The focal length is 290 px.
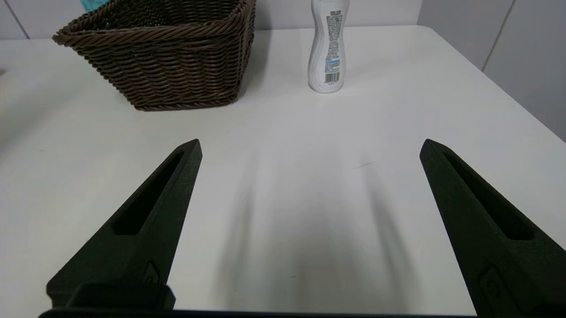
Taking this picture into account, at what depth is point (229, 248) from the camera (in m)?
0.238

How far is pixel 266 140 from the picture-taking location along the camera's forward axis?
13.24 inches

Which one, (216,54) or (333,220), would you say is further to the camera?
(216,54)

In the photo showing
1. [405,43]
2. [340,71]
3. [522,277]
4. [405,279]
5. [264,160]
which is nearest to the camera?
[522,277]

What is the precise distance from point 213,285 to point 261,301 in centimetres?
3.9

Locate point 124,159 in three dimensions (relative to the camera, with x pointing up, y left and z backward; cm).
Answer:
(0.2, 18.2, -32.5)

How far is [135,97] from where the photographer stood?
36.9cm

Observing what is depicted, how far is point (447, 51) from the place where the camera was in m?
0.470

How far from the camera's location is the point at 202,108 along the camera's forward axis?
0.388 metres

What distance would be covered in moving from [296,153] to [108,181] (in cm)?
20.2

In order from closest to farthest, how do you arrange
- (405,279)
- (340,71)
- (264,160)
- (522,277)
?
(522,277)
(405,279)
(264,160)
(340,71)

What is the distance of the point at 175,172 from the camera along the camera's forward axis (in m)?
0.110

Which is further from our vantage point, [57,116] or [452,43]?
[452,43]

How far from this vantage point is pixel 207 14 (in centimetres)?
51.6

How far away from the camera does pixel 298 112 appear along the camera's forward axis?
37.1 centimetres

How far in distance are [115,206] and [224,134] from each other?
139mm

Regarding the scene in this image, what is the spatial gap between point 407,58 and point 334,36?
188mm

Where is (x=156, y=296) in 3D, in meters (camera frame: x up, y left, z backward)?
(-0.034, 0.031, -0.070)

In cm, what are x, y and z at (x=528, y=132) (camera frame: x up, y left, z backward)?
(3.2, -27.6, -31.9)

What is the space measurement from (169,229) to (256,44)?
0.495 m

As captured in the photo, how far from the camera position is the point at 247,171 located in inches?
11.85

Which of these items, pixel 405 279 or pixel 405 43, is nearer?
pixel 405 279

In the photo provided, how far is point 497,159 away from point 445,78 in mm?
166
